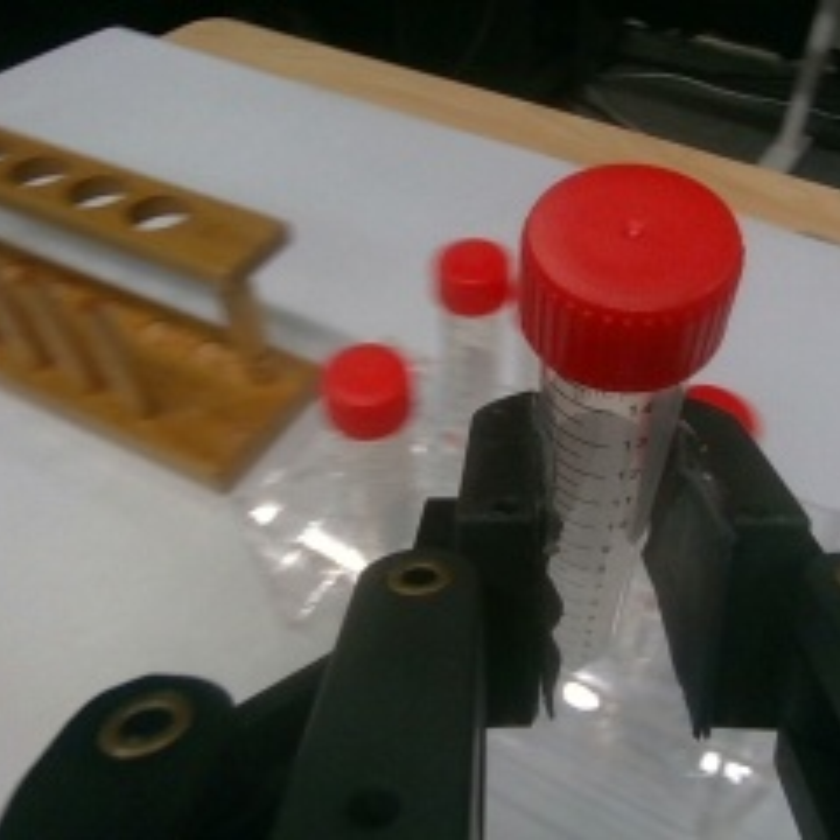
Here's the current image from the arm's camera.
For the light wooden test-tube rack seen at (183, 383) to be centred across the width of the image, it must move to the right.
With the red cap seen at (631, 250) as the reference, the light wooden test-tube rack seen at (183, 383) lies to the left in the picture.
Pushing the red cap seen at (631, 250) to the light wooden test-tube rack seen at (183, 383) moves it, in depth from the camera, farther
